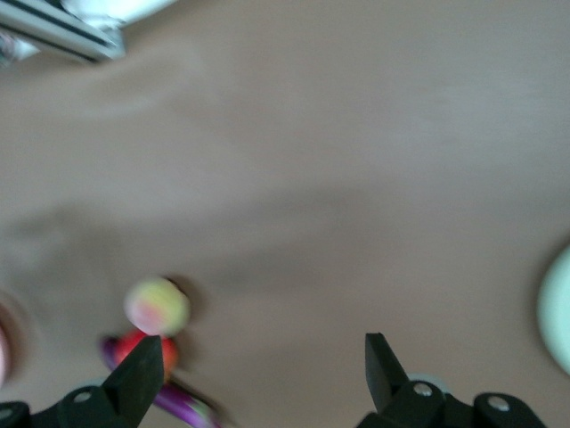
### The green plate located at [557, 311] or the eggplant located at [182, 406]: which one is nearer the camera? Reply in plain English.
It's the green plate.

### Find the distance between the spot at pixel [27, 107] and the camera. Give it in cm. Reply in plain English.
The depth is 54.9 cm.

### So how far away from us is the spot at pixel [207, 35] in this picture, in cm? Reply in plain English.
Roughly 45.8 cm from the viewpoint.

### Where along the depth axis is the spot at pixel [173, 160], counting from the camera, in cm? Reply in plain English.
Close to 50.0 cm.

